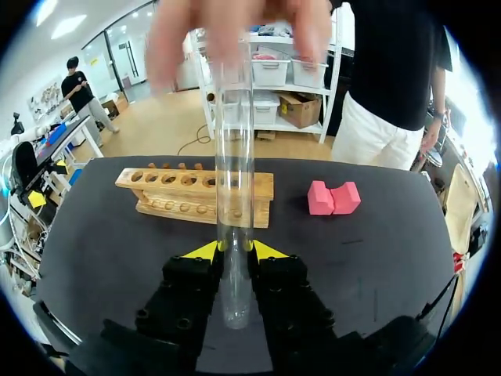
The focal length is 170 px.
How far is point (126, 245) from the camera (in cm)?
22.7
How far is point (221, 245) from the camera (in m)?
0.094
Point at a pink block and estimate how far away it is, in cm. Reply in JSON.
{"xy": [321, 203], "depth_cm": 22.6}
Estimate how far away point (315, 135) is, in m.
1.626
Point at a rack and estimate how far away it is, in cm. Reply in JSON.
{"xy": [318, 128], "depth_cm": 144.9}
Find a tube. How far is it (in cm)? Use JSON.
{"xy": [233, 81], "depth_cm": 8.8}
